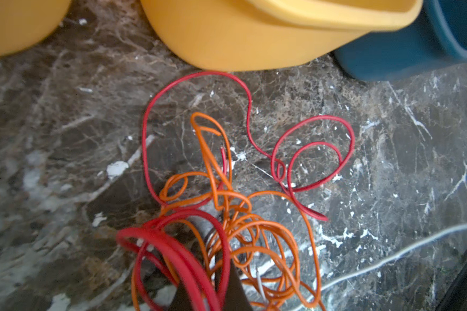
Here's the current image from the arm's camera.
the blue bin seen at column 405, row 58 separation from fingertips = 0.195 meters
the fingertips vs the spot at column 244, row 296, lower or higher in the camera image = higher
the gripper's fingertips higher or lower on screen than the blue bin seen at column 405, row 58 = lower
